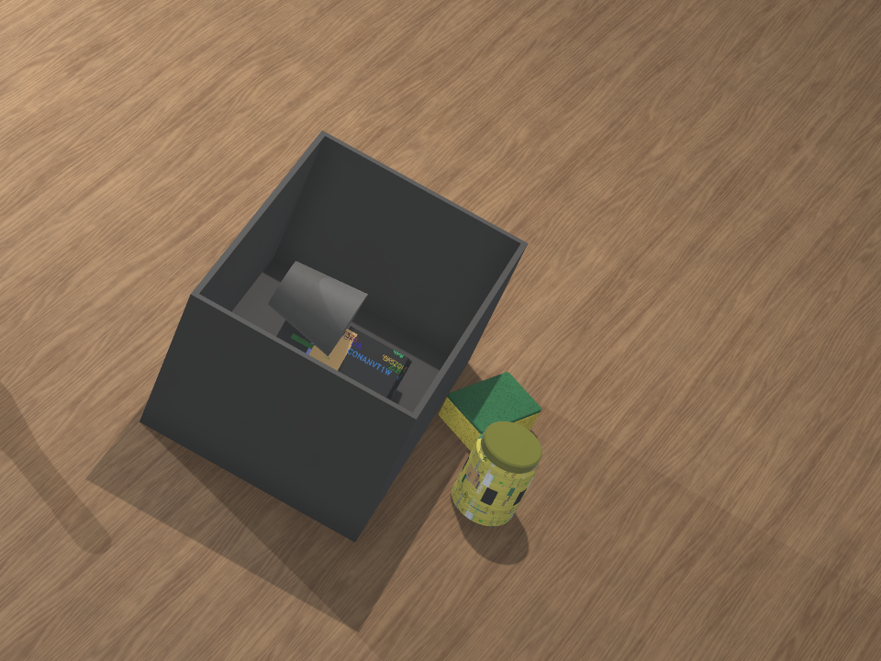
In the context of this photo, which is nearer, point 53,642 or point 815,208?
point 53,642

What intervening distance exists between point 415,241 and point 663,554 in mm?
511

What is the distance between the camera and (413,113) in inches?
153.85

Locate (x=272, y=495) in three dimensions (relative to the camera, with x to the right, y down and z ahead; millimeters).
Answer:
(-203, 199, 3254)

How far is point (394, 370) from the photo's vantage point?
10.995 ft

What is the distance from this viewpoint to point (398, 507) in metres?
3.317

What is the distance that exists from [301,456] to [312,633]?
219mm

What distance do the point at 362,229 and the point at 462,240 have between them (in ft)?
0.458

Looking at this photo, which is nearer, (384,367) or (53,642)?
(53,642)

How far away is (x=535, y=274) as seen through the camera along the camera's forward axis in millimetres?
3739

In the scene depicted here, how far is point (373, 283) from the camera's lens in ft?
11.581

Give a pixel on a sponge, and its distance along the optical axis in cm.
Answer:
[488, 408], 344.3 cm

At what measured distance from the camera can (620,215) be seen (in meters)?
3.907

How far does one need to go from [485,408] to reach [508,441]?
0.148 metres

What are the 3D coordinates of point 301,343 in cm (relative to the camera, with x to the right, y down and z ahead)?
(-17.3, 1.7, 335.8)

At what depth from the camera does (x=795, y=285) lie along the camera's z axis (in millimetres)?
3933

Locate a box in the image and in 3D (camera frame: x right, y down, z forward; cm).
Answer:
(356, 358), at (-10.5, 3.5, 335.4)

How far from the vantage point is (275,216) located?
3388mm

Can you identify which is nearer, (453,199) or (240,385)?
(240,385)
